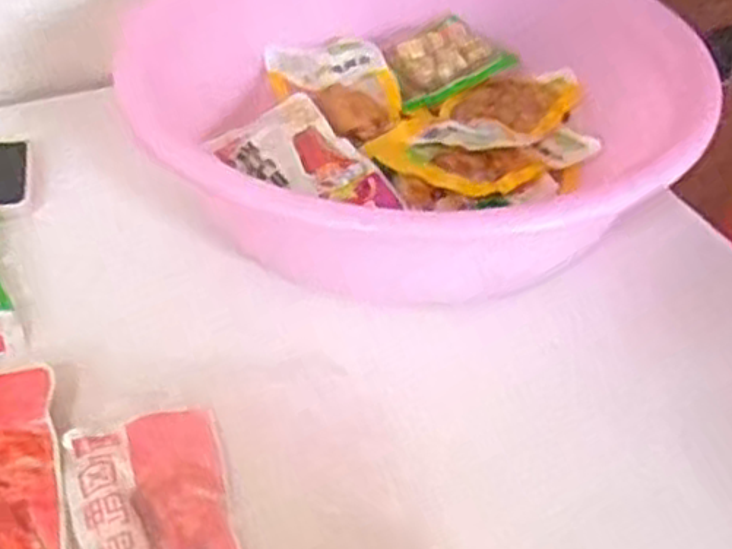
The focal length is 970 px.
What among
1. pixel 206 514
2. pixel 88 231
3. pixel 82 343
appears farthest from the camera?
pixel 88 231

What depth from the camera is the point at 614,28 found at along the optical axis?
0.644 m

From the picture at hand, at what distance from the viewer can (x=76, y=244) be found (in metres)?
0.584

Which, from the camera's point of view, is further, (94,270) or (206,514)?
(94,270)

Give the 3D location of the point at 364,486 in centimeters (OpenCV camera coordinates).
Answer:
(-0.1, 10.3, 46.5)

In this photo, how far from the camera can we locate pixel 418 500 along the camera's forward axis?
46.4cm

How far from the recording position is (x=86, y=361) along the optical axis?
518 mm

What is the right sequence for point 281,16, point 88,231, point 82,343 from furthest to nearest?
point 281,16 > point 88,231 > point 82,343

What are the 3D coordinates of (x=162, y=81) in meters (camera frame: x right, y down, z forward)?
(-0.126, -0.120, 0.612)

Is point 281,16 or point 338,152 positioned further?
point 281,16

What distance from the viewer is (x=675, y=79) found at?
1.927 ft

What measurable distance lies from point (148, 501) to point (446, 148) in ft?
0.922

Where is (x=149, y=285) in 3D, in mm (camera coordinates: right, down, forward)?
(-124, 7, 559)

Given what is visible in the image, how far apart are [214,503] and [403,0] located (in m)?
0.427

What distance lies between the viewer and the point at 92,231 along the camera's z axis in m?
0.591

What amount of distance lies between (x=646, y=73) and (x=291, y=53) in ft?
0.806

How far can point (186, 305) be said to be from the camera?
544 millimetres

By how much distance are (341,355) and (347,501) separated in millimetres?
88

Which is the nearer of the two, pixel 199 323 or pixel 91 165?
pixel 199 323

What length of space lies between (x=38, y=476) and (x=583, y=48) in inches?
17.80

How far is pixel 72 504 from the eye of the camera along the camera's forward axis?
45.0 centimetres

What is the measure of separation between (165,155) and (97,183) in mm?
137

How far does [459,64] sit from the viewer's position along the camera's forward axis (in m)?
0.678
